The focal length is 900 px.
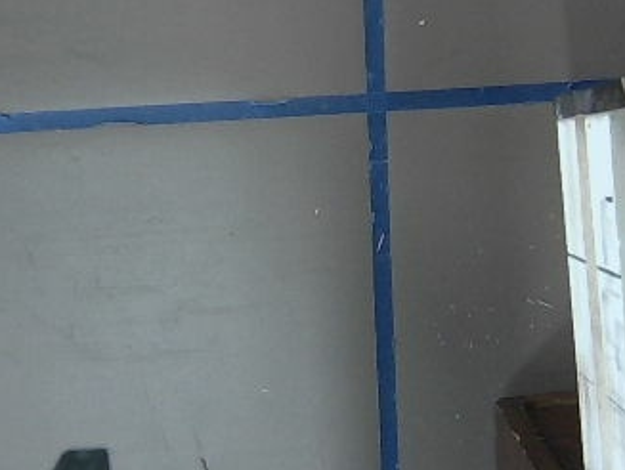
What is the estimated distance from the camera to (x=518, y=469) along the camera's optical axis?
43.6 centimetres

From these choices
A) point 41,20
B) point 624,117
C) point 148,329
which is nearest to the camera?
point 624,117

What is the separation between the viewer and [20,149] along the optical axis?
1.503 feet

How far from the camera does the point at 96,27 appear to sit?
447 mm

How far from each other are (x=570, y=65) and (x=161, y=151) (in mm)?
213

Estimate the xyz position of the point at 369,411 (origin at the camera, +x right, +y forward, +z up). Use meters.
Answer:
(0.031, 0.486, -0.096)

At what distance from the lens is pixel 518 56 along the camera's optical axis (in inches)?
17.82

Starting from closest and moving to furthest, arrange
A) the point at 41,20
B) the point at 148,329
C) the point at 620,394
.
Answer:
1. the point at 620,394
2. the point at 41,20
3. the point at 148,329

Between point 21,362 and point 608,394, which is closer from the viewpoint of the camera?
point 608,394

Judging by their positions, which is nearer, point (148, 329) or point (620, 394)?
point (620, 394)

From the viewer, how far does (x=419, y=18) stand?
1.472 ft

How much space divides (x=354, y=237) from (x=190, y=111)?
0.107 m

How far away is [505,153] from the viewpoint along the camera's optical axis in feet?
1.514

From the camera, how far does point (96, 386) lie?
482mm

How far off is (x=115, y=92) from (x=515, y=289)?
0.232 meters

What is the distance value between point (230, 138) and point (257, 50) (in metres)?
0.046

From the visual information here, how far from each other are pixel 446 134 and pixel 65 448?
26.6cm

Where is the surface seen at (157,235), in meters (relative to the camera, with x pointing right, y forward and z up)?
(-0.081, 0.467, -0.001)

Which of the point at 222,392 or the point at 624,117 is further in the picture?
the point at 222,392

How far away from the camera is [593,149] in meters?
0.316

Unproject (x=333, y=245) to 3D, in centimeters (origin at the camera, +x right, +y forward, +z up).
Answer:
(1.1, 46.9, -0.6)

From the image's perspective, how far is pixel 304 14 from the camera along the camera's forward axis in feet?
1.468

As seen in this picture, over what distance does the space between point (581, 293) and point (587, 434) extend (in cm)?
6.0
